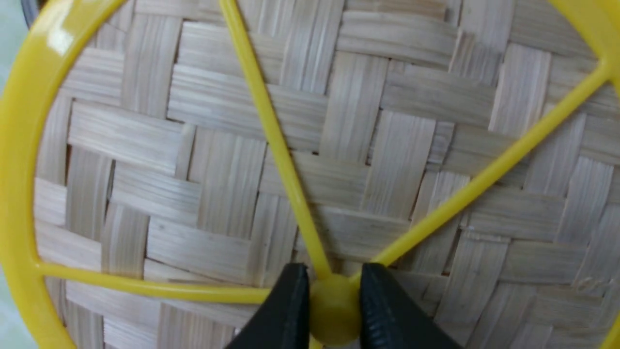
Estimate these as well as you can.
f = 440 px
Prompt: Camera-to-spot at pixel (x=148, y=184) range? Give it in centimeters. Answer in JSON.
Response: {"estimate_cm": 10.7}

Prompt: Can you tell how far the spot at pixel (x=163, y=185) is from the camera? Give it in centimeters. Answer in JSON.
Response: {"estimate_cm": 10.7}

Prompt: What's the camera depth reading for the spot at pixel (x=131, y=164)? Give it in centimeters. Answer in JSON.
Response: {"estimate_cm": 10.7}

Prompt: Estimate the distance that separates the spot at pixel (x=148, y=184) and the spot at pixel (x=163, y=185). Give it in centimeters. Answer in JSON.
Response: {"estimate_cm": 0.4}

